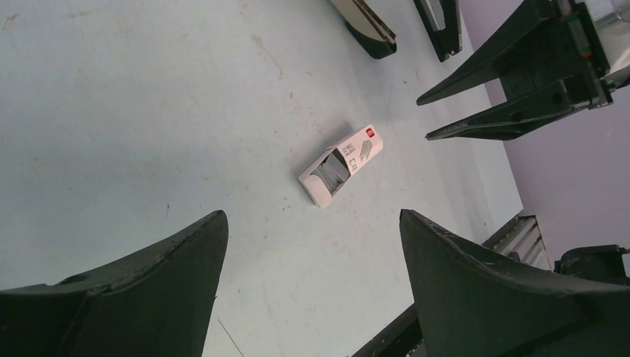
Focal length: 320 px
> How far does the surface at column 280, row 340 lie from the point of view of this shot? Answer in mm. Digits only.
213
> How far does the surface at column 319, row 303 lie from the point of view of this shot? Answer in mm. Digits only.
242
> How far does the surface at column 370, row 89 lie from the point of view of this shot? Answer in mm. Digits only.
365
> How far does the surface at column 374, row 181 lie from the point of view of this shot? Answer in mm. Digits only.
328
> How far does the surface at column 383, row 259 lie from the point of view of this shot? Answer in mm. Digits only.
308
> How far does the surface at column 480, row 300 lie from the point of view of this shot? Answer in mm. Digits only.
77
